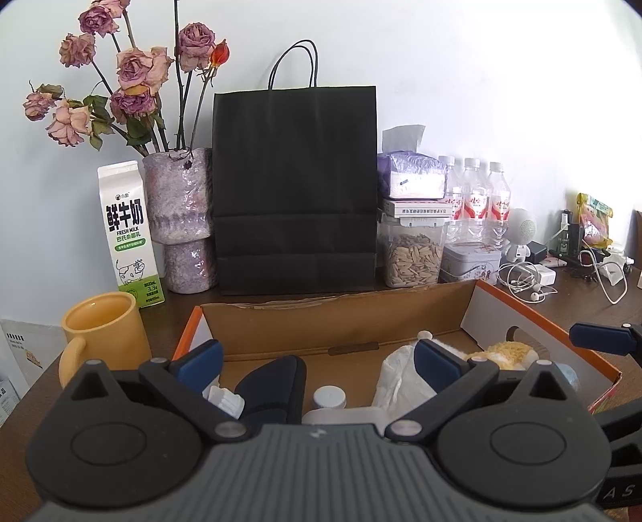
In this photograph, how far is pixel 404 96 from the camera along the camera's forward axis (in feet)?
1.633

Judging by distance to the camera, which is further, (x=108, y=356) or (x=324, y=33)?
(x=324, y=33)

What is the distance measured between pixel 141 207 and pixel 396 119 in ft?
1.568

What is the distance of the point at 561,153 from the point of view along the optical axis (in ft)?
1.788

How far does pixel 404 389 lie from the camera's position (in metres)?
0.216

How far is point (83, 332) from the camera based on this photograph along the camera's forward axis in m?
0.217

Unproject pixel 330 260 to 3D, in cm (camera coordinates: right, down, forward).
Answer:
(1.8, -1.3, 47.7)

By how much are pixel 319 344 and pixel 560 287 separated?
513 mm

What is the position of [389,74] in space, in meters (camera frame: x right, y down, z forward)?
(0.136, -0.375, 0.481)

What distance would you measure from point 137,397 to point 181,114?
418 mm

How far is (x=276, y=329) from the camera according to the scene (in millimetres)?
310

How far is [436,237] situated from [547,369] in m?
0.426

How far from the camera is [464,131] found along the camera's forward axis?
52.5cm

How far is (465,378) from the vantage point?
0.260 feet

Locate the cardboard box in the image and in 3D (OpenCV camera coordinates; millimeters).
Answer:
(341, 317), at (24, 52, 317)

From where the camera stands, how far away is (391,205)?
0.423 m

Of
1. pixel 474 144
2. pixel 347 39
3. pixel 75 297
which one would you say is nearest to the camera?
pixel 347 39

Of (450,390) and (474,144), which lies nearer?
(450,390)
